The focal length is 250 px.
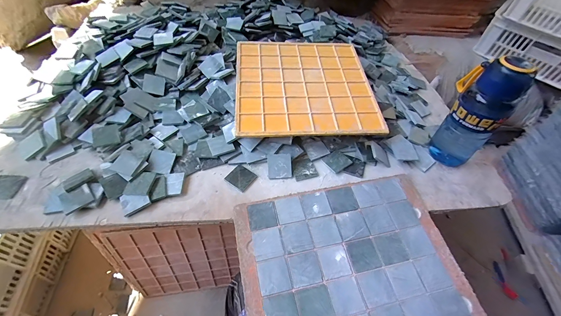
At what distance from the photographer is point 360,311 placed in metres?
0.384

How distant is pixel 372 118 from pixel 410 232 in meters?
0.244

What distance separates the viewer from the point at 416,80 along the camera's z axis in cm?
79.4

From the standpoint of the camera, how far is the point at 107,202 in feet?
1.553

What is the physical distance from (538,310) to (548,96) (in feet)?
2.687

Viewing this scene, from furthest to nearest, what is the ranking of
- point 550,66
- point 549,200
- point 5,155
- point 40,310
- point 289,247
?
1. point 550,66
2. point 549,200
3. point 40,310
4. point 5,155
5. point 289,247

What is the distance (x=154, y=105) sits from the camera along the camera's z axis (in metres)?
0.613

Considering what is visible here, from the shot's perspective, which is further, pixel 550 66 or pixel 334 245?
pixel 550 66

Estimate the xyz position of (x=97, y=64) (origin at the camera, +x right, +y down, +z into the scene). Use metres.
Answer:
(-0.441, -0.224, 0.608)

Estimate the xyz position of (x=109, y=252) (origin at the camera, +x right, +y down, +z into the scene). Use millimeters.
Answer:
(-433, 240, 639)

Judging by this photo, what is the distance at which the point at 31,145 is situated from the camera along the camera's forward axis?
0.533 m

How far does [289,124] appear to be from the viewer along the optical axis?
0.526 meters

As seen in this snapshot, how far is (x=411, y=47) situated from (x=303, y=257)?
989mm

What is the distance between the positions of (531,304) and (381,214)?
78.3cm

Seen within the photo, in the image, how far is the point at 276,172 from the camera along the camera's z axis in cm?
52.0

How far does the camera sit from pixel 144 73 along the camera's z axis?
0.632 metres

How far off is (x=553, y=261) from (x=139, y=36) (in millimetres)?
1395

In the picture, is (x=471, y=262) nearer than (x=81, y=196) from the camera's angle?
No

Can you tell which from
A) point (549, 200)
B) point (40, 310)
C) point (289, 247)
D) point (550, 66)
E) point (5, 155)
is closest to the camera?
point (289, 247)

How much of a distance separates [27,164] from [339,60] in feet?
2.400

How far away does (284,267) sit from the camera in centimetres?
41.5

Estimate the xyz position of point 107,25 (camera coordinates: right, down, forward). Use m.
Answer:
(-0.486, -0.371, 0.710)

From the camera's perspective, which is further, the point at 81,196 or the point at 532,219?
the point at 532,219
